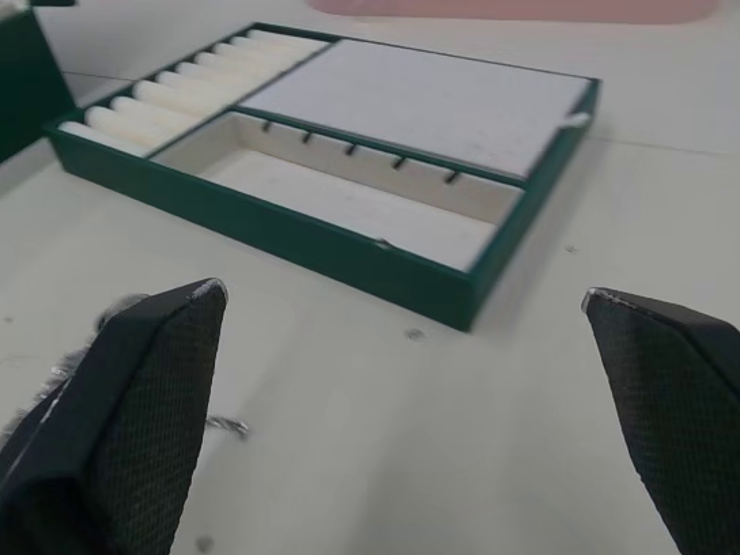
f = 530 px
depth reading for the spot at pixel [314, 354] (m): 0.166
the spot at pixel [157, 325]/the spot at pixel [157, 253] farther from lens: spot at pixel [157, 253]
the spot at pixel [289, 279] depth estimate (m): 0.191
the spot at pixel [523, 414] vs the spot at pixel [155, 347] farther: spot at pixel [523, 414]
